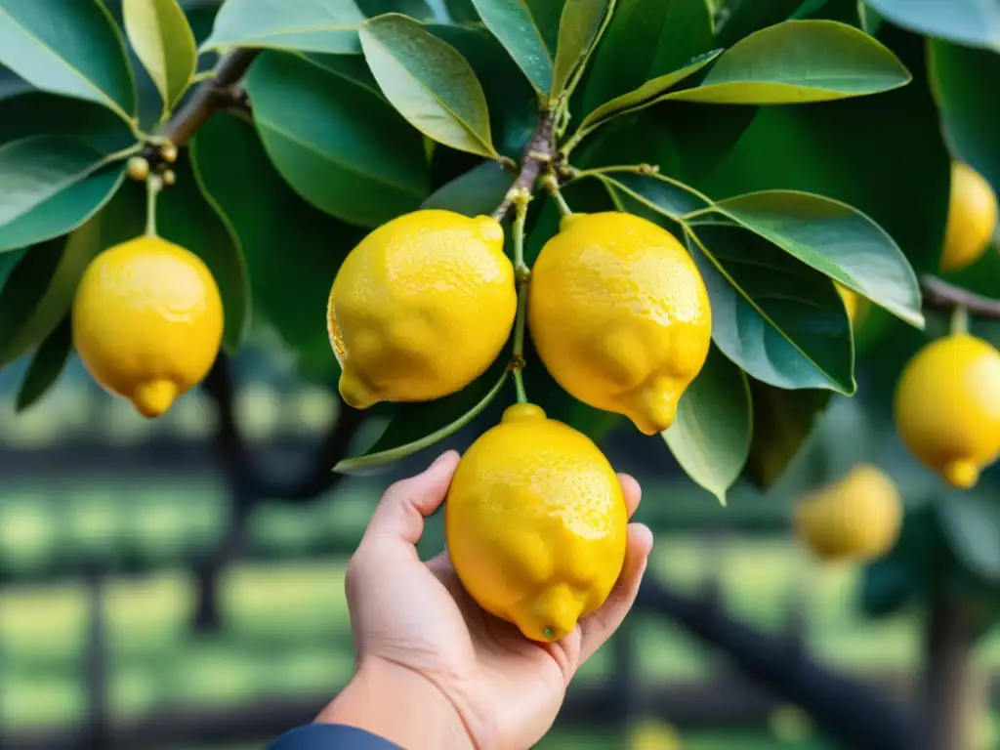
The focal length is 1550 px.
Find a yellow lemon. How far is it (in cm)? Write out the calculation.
Location: (535, 524)
Opposite edges: (519, 404), (551, 640)
Apparent size = √((551 - 519)² + (640 - 404)²) = 238 px
True size ≈ 9.2 cm
Depth = focal length · true size / apparent size = 1550 · 9.2 / 238 = 59.9 cm
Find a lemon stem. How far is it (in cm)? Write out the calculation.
Location: (521, 295)
Opposite edges: (519, 403), (521, 193)
Apparent size = √((521 - 519)² + (403 - 193)²) = 210 px
True size ≈ 8.4 cm
Depth = focal length · true size / apparent size = 1550 · 8.4 / 210 = 62.0 cm
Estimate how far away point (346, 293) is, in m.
0.58
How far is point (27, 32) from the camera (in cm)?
67.3
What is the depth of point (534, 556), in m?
0.58
